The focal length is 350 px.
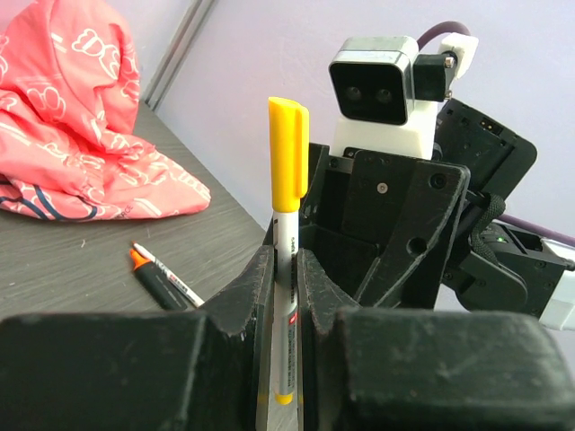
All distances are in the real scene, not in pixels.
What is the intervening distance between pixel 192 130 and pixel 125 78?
0.969 feet

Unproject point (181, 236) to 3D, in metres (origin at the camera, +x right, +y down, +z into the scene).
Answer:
(-0.157, 0.029, 0.520)

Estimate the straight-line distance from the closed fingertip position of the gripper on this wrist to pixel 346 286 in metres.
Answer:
0.052

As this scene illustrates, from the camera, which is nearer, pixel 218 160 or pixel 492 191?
pixel 492 191

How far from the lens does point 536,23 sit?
500 mm

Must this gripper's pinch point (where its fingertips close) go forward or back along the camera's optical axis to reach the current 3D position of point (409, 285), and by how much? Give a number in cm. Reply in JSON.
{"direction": "forward", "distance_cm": 3.4}

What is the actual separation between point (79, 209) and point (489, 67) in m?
0.604

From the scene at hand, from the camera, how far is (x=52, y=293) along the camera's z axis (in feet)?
1.124

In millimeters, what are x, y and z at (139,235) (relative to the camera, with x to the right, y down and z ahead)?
(-198, 25, 468)

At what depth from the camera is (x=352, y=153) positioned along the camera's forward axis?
0.636 ft

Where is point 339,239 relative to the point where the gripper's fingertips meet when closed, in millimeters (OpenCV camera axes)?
(29, -5, 38)

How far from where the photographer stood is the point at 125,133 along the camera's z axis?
52.0cm

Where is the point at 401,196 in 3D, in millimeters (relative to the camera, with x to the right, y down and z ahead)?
(56, -10, 174)

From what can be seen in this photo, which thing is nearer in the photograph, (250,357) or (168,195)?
(250,357)

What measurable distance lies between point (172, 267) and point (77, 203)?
138 mm

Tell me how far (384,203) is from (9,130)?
15.43 inches

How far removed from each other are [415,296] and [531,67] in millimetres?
511

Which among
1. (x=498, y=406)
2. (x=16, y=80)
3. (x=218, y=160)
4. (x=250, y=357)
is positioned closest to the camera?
(x=498, y=406)

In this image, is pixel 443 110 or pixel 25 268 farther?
pixel 25 268

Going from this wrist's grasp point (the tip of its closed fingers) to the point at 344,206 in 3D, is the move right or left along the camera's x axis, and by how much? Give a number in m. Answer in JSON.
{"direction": "right", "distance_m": 0.032}

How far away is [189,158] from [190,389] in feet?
2.300

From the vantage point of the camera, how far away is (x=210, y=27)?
71.1cm

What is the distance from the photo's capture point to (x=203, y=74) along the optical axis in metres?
0.738

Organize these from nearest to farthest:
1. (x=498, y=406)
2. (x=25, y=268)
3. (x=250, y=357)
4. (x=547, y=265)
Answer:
(x=498, y=406), (x=250, y=357), (x=547, y=265), (x=25, y=268)

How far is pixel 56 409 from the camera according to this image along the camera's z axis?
29mm

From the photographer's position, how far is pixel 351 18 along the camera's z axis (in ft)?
1.977

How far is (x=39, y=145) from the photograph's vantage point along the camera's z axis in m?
0.379
